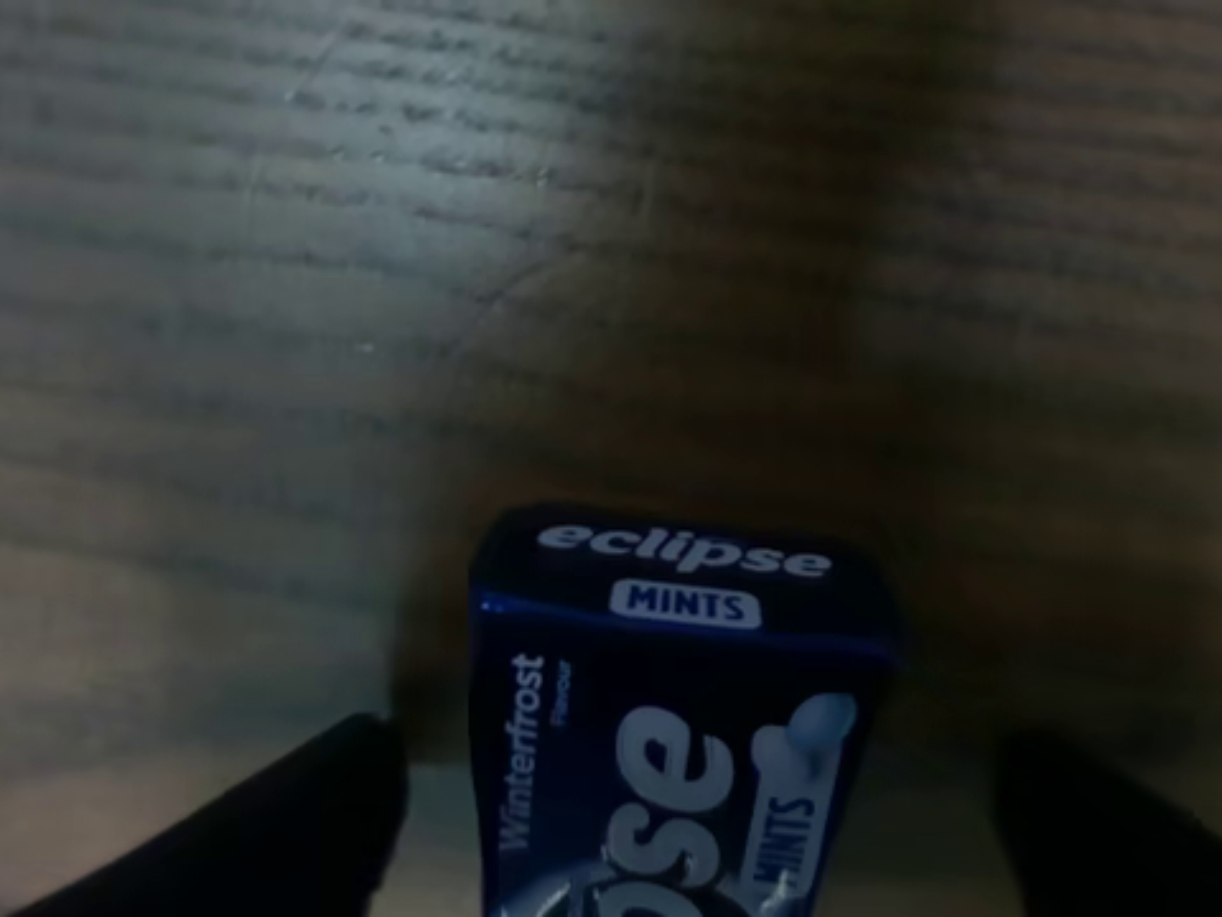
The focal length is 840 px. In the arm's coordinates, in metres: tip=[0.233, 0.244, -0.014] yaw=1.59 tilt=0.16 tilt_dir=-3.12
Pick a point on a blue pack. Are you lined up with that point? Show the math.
Blue pack: at (681, 645)
Where the gripper would land: (711, 722)
Gap right in the image ≈ -0.003 m
Gap up in the image ≈ 0.023 m
Image right, in the arm's axes = (cos(yaw), sin(yaw)) = (cos(1.59), sin(1.59)) = (-0.019, 1.000)
Image up, in the arm's axes = (-sin(yaw), cos(yaw)) = (-1.000, -0.019)
Move = gap right * image right + gap up * image up = -0.003 * (-0.019, 1.000) + 0.023 * (-1.000, -0.019) = (-0.023, -0.003) m
Target = tip + move = (0.233, 0.244) + (-0.023, -0.003) = (0.210, 0.241) m
Length of the move = sqrt((-0.023)^2 + (-0.003)^2) = 0.023 m
Lined up (within 0.02 m)? 0.023 >= 0.02, so no
